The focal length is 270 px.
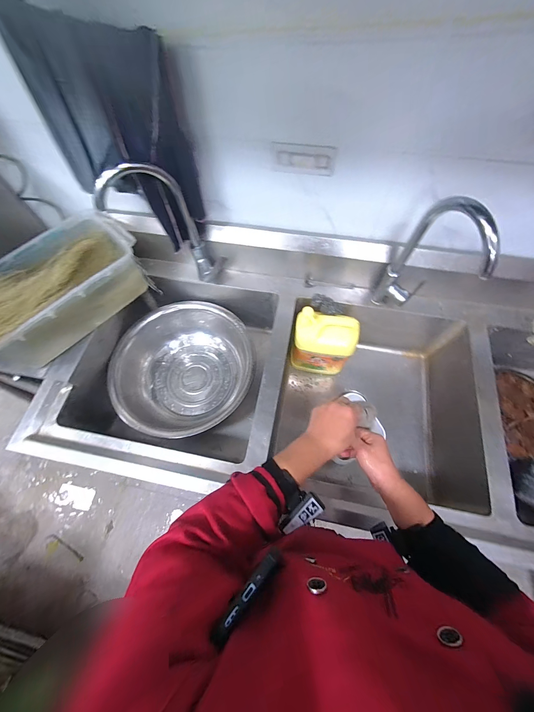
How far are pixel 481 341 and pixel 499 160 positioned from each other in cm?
44.3

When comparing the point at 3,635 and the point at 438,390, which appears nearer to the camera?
the point at 438,390

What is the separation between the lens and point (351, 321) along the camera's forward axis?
754 mm

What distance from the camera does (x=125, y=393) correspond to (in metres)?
0.899

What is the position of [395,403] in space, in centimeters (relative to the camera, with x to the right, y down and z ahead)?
(47.2, 17.4, 97.8)

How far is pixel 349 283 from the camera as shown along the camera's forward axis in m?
0.870

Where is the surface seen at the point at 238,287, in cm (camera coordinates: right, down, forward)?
(-9.5, -23.0, 89.5)

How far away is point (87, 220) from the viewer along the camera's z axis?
0.830 m

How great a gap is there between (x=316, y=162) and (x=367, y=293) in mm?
411

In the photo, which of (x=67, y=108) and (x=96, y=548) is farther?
(x=96, y=548)

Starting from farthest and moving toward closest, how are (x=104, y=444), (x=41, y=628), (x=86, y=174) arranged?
(x=41, y=628) > (x=104, y=444) > (x=86, y=174)

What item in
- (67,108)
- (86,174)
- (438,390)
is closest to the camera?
(67,108)

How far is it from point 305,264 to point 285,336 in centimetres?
29.0

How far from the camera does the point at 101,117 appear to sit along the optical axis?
0.500 metres

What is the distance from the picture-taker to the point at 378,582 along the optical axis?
272 mm

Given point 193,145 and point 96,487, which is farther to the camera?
point 96,487

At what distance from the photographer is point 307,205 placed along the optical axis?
0.683 m

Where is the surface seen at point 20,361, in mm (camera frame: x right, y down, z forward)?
(-718, 16, 773)

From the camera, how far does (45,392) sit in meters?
0.732

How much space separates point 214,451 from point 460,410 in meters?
0.770

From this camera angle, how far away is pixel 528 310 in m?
0.801

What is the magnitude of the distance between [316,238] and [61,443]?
859mm

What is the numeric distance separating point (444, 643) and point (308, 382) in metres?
0.810
